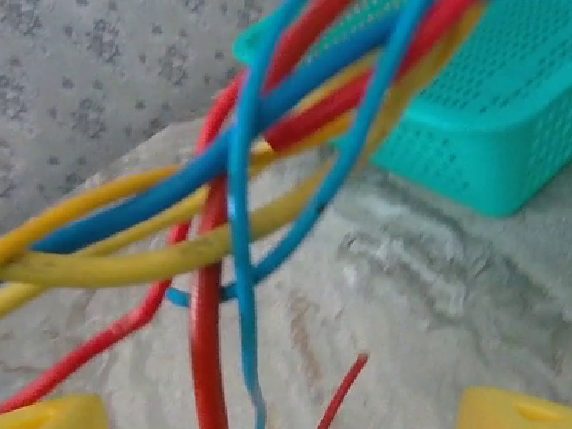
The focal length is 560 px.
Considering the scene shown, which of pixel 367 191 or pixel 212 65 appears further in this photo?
pixel 212 65

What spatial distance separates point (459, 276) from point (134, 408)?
0.704 feet

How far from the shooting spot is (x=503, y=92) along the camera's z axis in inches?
17.77

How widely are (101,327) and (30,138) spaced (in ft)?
0.919

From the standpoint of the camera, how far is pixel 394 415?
0.289 meters

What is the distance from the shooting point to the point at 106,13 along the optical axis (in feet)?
1.918

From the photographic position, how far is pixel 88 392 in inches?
14.42

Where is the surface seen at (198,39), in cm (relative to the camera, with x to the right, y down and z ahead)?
(-10.4, -20.7, 65.7)

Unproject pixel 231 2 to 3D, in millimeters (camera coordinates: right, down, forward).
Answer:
(-65, -254, 664)

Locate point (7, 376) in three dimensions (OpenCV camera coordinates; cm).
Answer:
(-20.2, 11.8, 40.2)

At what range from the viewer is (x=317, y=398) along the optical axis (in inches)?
12.21

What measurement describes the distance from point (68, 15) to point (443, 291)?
0.464 metres

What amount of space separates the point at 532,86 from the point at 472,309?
220 mm

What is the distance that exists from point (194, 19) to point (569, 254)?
0.488 metres

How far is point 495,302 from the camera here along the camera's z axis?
12.50 inches

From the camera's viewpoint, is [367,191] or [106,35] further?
[106,35]

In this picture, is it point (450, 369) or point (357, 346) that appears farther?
point (357, 346)

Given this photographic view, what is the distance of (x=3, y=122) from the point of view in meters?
0.568

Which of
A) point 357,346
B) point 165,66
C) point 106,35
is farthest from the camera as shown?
point 165,66

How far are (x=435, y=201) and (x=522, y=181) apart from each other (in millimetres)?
69

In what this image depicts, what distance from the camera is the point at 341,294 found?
1.174 ft

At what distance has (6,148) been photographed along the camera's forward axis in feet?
1.901

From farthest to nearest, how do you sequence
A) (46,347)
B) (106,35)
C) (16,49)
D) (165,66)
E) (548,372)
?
1. (165,66)
2. (106,35)
3. (16,49)
4. (46,347)
5. (548,372)
